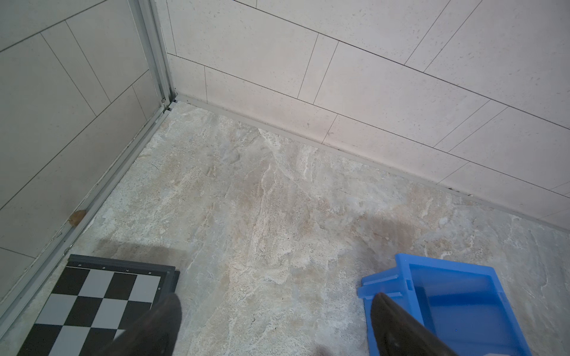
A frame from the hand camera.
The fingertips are 8.7 inches off the floor.
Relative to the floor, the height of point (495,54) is 9.3 inches.
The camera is 12.8 inches above the floor.
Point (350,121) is 2.4 inches above the floor.
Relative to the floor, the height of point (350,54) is 6.8 inches.
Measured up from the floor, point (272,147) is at 0.0 inches.
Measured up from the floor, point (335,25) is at 7.9 inches.
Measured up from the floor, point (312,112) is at 1.9 inches.
